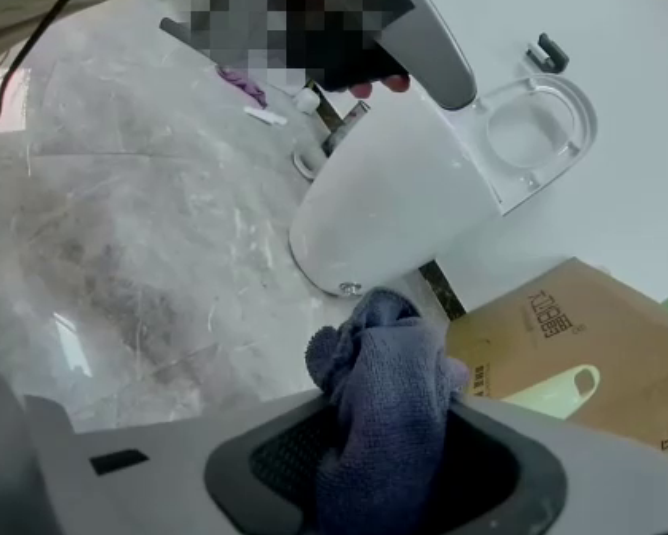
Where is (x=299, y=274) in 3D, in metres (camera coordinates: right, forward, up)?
(-0.080, 0.567, -0.017)

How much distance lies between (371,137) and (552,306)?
26.60 inches

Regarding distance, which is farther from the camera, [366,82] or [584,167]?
[584,167]

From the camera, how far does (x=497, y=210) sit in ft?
1.155

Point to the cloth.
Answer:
(384, 355)

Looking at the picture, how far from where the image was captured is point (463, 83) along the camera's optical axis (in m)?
0.096

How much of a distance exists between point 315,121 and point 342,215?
1012mm

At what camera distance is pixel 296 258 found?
57.3 cm

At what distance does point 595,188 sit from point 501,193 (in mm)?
531

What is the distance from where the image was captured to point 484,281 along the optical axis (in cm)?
93.9

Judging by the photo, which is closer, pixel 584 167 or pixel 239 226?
pixel 239 226

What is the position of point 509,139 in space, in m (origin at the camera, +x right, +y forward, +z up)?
(0.551, 0.594, 0.431)

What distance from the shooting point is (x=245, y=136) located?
0.699m

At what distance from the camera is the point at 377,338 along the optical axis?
0.300 feet

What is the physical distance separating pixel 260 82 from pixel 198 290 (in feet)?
3.617

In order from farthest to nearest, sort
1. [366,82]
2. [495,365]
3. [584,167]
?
1. [584,167]
2. [495,365]
3. [366,82]

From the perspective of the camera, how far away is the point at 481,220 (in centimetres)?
36.8

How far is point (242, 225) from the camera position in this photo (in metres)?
0.526
